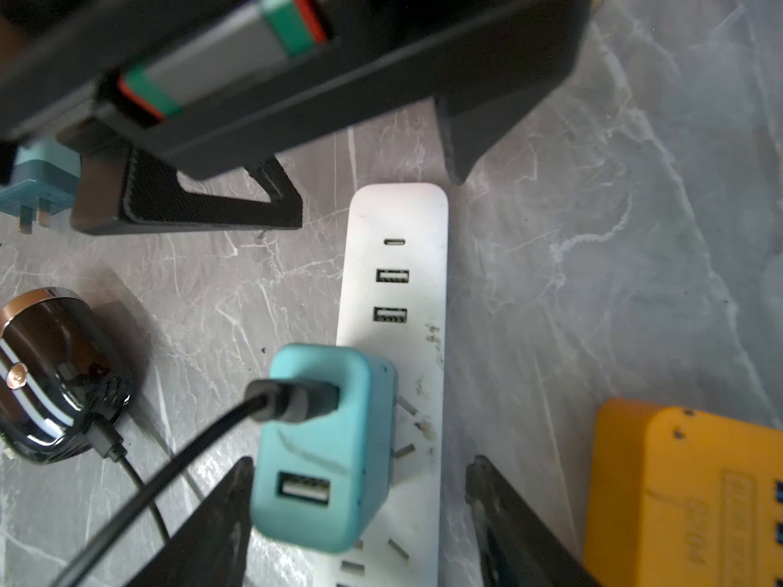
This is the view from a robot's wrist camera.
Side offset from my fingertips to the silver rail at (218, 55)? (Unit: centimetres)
left by 1.8
